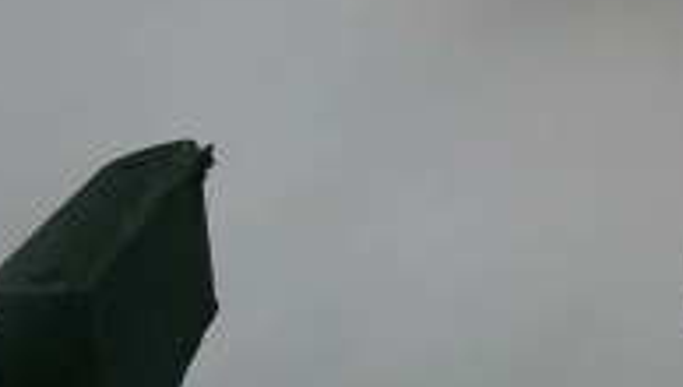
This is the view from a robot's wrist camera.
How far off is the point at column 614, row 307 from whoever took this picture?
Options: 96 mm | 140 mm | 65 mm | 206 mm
206 mm
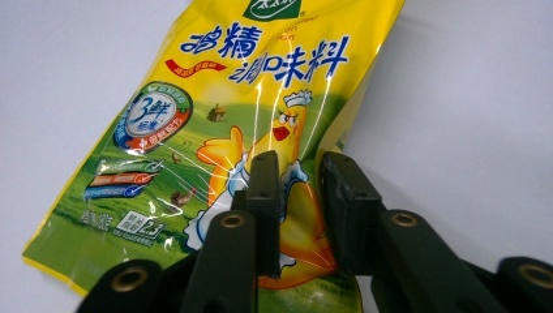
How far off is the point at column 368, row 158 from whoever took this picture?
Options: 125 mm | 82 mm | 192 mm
125 mm
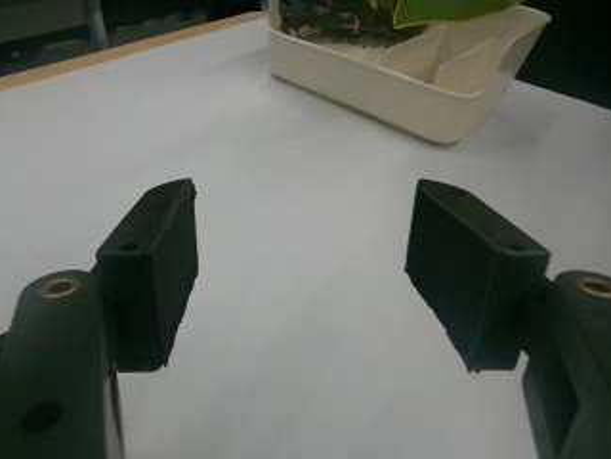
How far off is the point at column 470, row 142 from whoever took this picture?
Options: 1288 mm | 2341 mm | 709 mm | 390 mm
390 mm
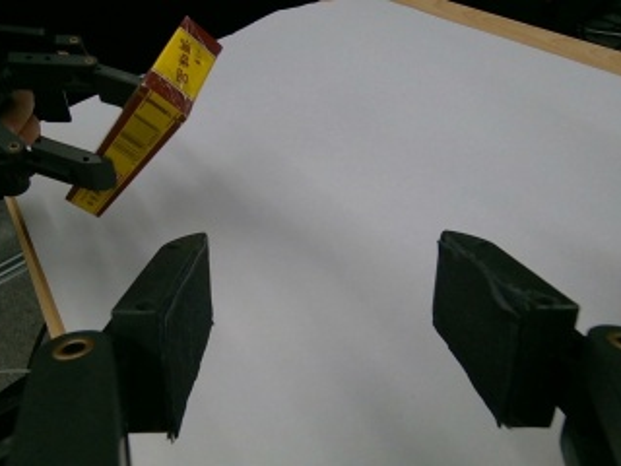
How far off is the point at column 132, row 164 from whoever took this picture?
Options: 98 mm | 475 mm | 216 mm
216 mm
